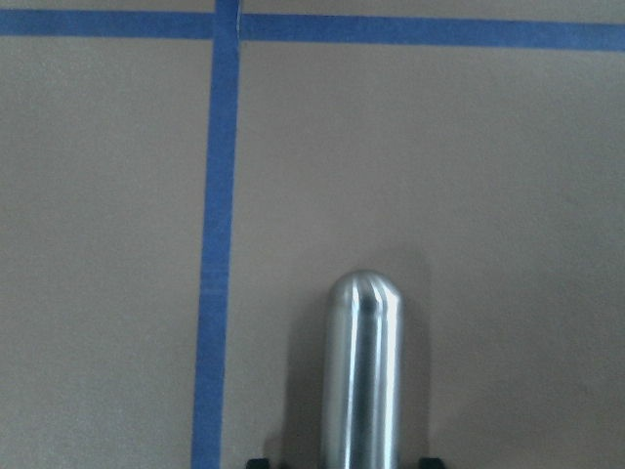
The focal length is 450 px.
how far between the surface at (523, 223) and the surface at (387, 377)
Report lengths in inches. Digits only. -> 3
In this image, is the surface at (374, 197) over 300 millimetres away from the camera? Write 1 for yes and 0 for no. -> 0
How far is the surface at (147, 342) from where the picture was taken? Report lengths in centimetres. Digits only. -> 16
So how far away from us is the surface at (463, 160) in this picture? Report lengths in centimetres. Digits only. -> 16
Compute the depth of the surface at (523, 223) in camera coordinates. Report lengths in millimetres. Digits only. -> 155
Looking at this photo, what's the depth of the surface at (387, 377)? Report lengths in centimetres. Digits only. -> 14
